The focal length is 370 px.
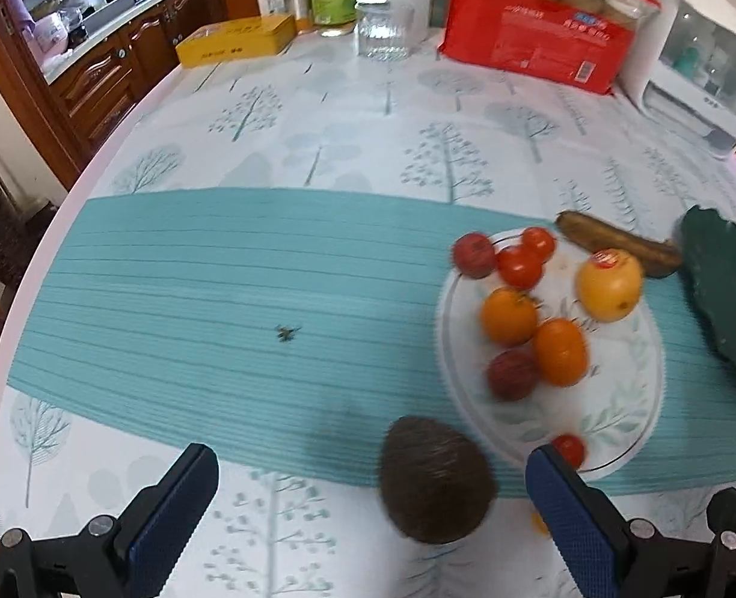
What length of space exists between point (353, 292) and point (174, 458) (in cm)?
17.1

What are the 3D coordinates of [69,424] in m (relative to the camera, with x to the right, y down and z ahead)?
(-0.241, 0.091, 0.211)

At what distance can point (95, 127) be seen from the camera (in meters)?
1.006

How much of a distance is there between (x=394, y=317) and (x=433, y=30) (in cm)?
59.1

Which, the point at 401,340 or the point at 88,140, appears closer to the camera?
the point at 401,340

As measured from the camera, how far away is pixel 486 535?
18.3 cm

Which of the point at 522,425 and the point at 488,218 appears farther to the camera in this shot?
the point at 488,218

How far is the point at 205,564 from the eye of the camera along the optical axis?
0.171m

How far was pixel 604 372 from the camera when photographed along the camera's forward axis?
0.233 m

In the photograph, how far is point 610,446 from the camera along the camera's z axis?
20.6 centimetres

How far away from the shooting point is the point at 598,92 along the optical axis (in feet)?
1.478

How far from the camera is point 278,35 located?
463 millimetres

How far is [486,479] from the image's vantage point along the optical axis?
155 millimetres

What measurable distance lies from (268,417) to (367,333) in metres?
0.086

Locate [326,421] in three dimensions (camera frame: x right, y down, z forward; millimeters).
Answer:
(-26, 75, 220)

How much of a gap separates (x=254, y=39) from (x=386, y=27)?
20.3 cm

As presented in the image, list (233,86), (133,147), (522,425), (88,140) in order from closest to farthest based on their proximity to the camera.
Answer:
(522,425)
(133,147)
(233,86)
(88,140)

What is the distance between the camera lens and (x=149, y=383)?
0.230 metres

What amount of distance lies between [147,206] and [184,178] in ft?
0.155

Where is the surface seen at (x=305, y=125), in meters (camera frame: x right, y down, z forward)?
(-0.067, -0.190, 0.367)

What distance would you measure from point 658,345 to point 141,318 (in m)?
0.430

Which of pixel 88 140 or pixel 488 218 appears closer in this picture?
pixel 488 218

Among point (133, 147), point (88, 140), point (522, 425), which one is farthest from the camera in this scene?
point (88, 140)
